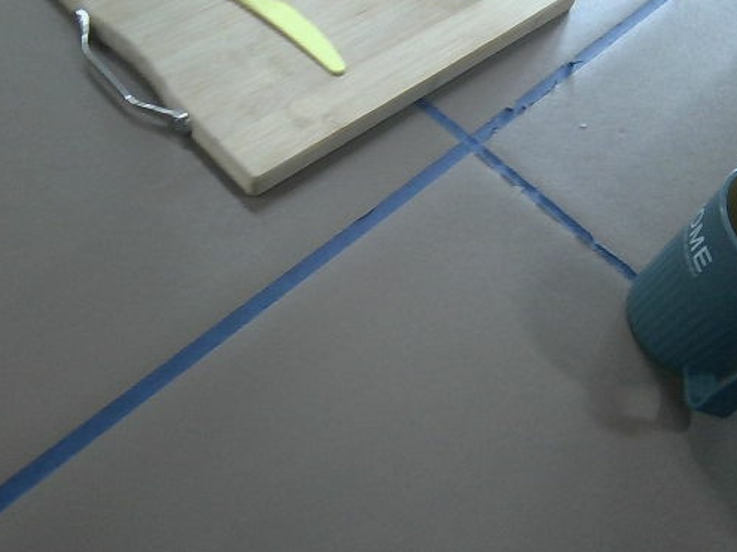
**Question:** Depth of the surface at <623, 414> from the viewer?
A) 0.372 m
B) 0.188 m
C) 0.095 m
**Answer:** A

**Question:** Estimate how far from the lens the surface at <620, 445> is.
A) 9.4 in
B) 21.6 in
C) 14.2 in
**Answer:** C

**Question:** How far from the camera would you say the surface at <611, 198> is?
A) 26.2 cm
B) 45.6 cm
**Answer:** B

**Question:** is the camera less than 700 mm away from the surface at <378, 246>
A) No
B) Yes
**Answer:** B

